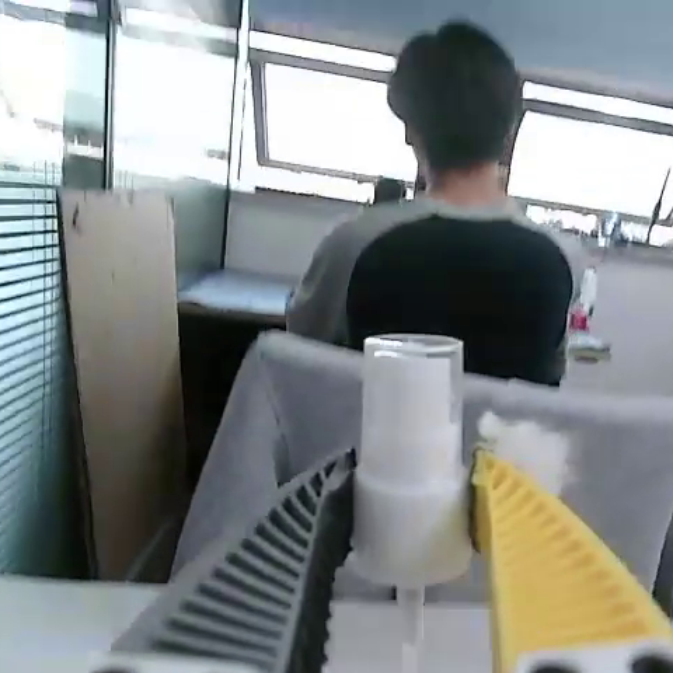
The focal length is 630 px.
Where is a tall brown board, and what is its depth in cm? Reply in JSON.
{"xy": [114, 232], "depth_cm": 120.5}
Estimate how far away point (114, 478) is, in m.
1.26
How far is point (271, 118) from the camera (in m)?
2.09
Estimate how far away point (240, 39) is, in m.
1.96
